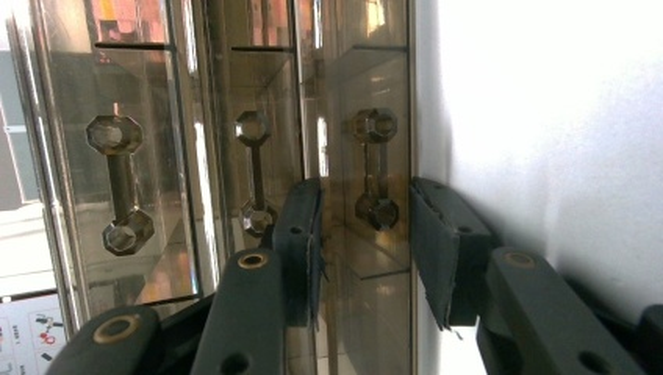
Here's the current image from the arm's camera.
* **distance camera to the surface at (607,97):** 58 millimeters.
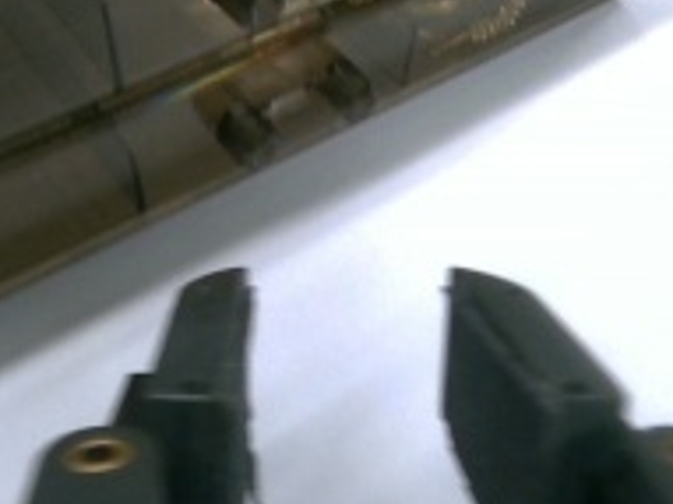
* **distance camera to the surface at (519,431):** 78 millimeters.
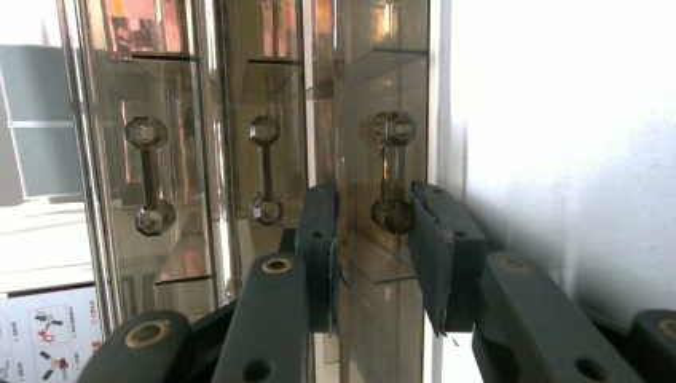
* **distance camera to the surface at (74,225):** 1421 millimeters.
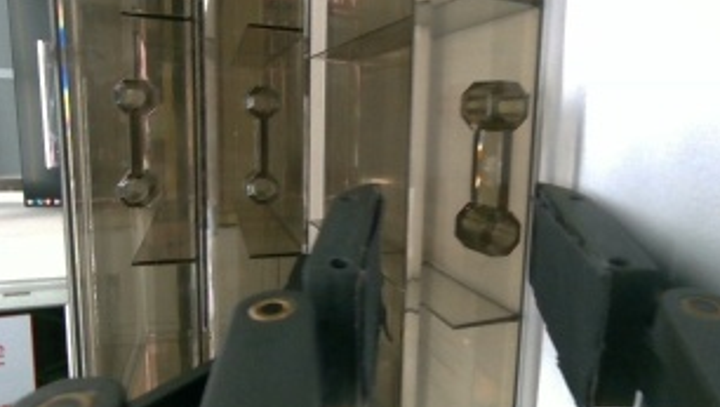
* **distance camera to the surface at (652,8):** 83 millimeters.
